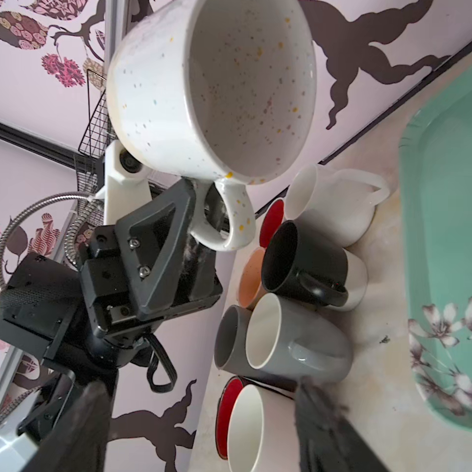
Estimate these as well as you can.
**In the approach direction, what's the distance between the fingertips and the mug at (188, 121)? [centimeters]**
7.4 centimeters

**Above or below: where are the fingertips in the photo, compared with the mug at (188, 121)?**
below

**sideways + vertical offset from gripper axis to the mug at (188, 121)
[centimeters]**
left 0.3 centimeters / up 5.6 centimeters

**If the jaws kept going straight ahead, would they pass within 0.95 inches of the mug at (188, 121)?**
no

